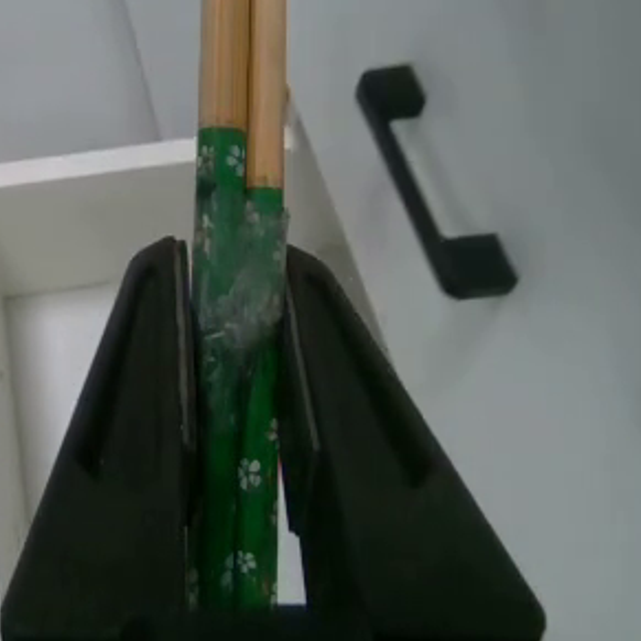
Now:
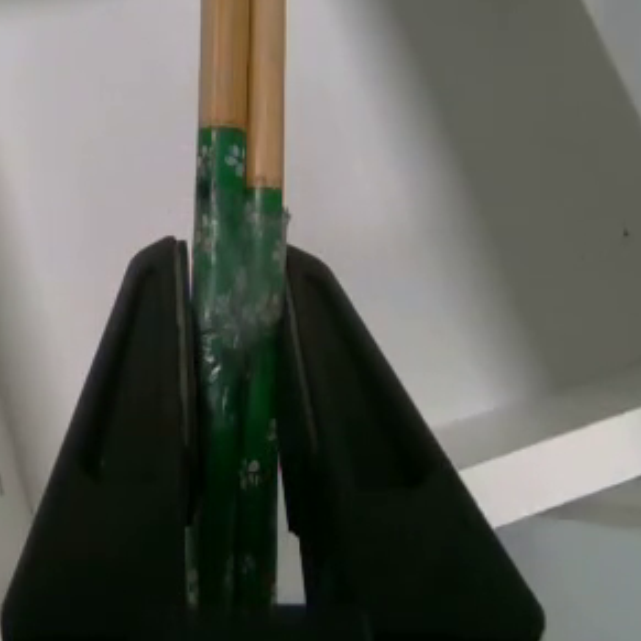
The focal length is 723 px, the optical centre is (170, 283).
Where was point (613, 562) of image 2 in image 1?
out of view
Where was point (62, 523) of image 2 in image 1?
on the gripper
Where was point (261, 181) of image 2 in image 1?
moved
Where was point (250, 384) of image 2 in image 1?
on the gripper
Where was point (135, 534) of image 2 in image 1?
on the gripper
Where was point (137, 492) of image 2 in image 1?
on the gripper
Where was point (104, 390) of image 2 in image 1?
on the gripper
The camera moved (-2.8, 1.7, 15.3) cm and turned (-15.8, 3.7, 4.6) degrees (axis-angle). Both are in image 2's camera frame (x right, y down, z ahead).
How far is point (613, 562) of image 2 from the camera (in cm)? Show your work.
Match in image 1: out of view, so can't triangulate
Depth ≈ 24.6 cm
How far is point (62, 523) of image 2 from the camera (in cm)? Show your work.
Match in image 1: it moves with the camera, so can't triangulate
Depth ≈ 7.7 cm
